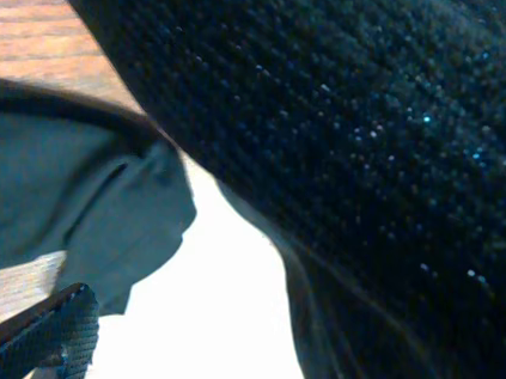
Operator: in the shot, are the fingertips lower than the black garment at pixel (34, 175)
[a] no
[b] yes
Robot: b
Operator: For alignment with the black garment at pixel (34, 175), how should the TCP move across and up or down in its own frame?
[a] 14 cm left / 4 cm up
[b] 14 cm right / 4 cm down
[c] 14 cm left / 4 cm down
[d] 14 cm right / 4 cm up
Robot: c
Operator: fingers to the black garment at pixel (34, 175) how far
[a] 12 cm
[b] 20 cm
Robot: b
